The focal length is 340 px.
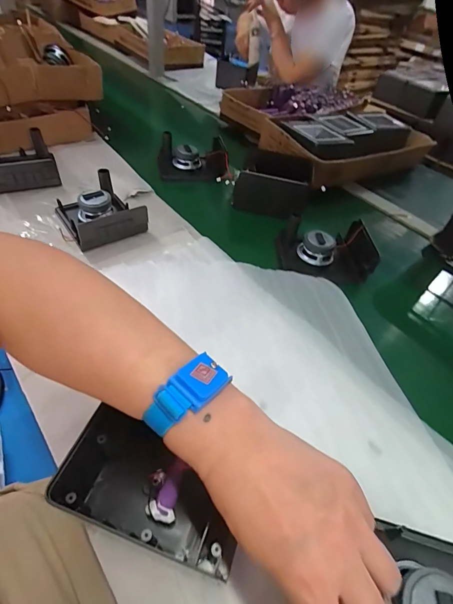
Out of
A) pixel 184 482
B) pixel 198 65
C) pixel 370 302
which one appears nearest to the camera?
pixel 184 482

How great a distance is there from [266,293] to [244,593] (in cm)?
34.3

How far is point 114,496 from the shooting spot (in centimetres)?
33.1

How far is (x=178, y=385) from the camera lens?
0.218 meters

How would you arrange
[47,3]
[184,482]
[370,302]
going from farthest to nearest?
[47,3] → [370,302] → [184,482]

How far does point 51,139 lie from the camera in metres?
0.779

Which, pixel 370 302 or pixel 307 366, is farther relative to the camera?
pixel 370 302

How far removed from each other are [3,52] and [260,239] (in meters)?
0.644

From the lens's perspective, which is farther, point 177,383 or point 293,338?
point 293,338

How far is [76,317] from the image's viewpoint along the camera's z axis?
0.231m

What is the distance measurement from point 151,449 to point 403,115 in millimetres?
1191

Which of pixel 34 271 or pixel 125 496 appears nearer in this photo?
pixel 34 271

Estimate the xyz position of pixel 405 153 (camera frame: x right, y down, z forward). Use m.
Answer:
(0.422, -0.350, 0.811)

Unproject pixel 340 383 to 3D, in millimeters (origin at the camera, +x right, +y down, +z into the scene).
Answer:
(143, 102, 434)

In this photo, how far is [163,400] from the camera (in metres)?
0.217

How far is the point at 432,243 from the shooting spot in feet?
2.199

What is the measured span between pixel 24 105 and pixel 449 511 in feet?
3.202

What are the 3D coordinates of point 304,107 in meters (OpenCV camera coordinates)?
(0.222, -0.552, 0.979)

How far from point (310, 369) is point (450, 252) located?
40.9 centimetres

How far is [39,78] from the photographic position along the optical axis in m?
0.716

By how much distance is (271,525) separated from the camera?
191 millimetres

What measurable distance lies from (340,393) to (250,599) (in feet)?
0.754

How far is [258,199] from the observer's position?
697mm
